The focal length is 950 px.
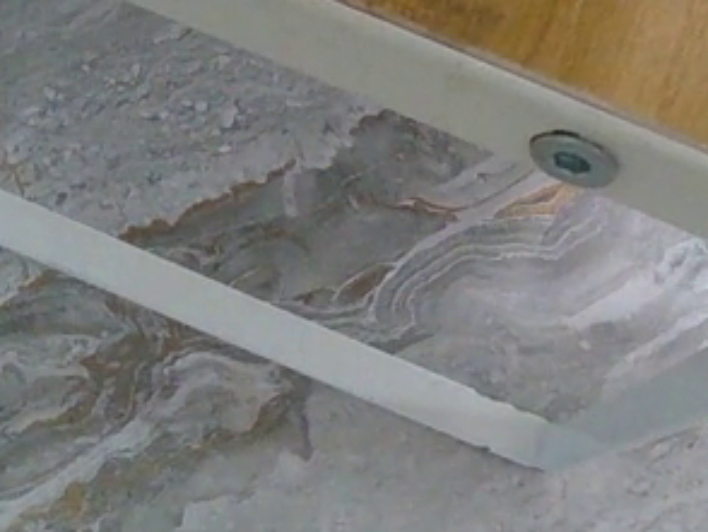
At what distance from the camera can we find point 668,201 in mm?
78

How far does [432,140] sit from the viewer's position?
0.247 m

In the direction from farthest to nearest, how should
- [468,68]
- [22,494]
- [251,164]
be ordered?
[251,164] > [22,494] > [468,68]

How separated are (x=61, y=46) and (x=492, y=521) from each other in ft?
0.523

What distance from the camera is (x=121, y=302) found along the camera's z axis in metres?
0.228

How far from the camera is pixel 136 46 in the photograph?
9.72 inches

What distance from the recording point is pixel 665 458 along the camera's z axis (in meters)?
0.230

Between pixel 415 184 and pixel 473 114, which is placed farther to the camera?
pixel 415 184

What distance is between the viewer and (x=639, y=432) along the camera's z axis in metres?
0.166

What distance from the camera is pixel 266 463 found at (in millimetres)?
222

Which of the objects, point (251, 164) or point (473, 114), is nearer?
point (473, 114)

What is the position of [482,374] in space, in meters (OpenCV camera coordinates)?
(0.031, 0.026, 0.232)

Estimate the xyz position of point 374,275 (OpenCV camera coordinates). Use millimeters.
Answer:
(5, 2, 236)

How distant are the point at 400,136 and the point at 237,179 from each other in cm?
4.4

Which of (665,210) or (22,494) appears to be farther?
(22,494)

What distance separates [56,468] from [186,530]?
3.2cm

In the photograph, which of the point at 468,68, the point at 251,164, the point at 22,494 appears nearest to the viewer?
the point at 468,68

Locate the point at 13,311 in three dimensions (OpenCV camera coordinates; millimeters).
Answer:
(-79, 10, 225)

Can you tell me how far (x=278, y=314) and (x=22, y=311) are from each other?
59mm

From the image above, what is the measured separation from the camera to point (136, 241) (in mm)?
233

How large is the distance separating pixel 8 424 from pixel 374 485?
83mm

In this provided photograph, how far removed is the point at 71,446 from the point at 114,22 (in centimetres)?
10.8

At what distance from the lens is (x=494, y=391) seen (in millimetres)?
231
